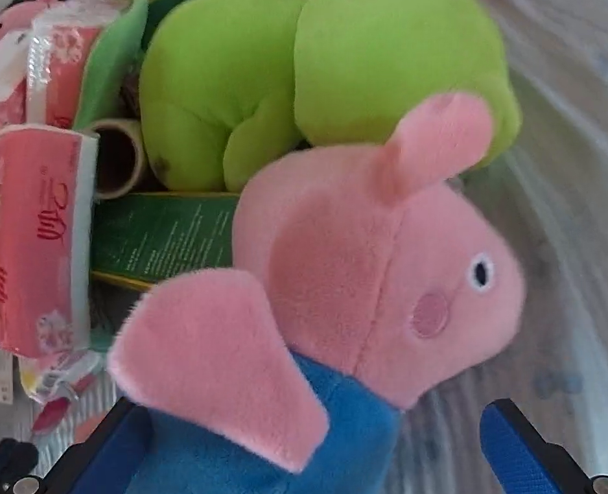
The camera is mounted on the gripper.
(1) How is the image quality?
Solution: Somewhat soft, with dim lighting
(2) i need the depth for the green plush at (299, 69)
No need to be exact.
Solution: approx. 6 in
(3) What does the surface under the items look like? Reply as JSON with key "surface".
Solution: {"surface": "greyish, streaky and slightly shiny"}
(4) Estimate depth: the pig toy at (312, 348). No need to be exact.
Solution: approx. 4 in
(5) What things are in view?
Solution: Pink pig plush, green plush, pink tissue packs, green box, cardboard tube, gripper fingers
